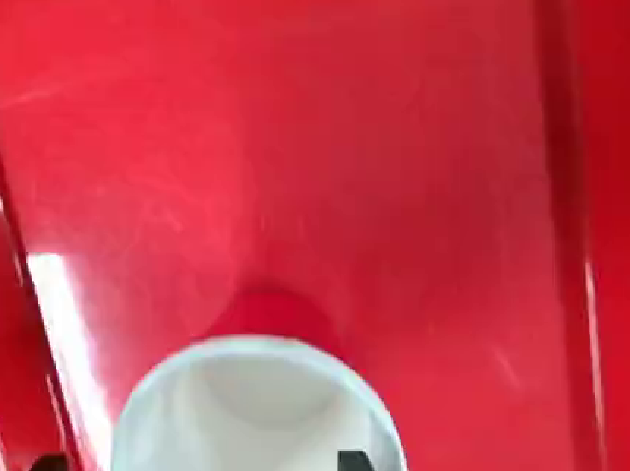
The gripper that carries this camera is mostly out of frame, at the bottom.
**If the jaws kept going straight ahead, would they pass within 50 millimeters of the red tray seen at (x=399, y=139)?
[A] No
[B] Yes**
[A] No

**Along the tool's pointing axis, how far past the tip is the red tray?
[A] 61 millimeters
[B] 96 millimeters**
[A] 61 millimeters

